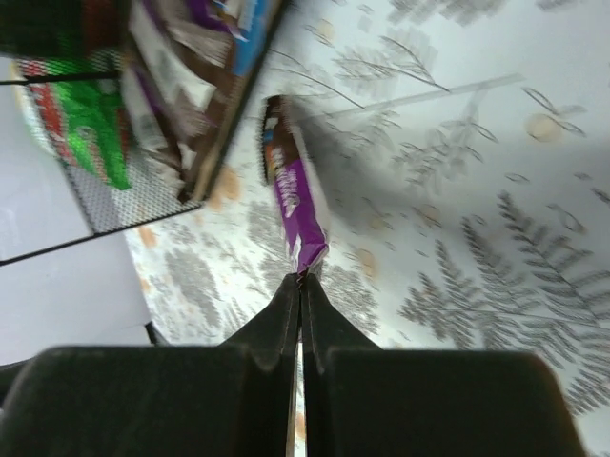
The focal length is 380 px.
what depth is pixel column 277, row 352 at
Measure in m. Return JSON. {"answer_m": 0.071}
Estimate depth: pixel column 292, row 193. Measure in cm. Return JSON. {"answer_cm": 15.9}
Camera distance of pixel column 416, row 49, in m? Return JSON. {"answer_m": 0.146}
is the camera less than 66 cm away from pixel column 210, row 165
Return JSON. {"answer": true}
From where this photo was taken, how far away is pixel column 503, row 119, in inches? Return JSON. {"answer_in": 5.1}
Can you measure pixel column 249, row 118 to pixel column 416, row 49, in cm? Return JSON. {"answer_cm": 12.9}
